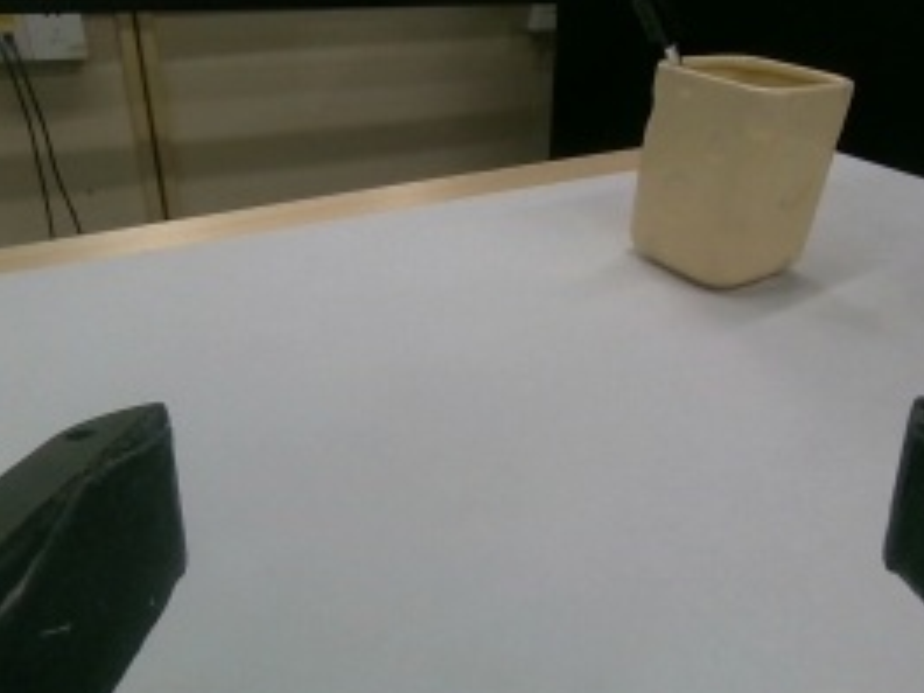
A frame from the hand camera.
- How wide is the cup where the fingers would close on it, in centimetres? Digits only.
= 9.6
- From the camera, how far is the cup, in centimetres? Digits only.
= 37.8
